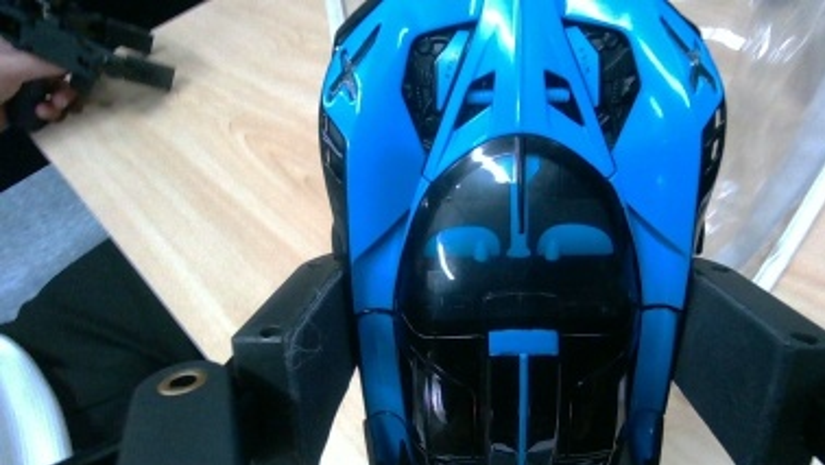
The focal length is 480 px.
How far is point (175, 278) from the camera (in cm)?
31.3
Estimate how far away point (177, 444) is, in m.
0.053
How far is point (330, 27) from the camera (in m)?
0.482
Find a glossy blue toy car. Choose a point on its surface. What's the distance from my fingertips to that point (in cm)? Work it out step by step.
Where the fingertips would meet: pixel (499, 298), depth: about 11.2 cm
Glossy blue toy car: pixel (522, 121), depth: about 7.6 cm
Ahead = object depth - fingertip depth = 7.6 - 11.2 = -3.6 cm
Right of the fingertips: about 0.1 cm
Down from the fingertips: about -3.1 cm
Distance = sqrt(ahead^2 + right^2 + down^2) = sqrt((-3.6)^2 + 0.1^2 + (-3.1)^2) = 4.8 cm
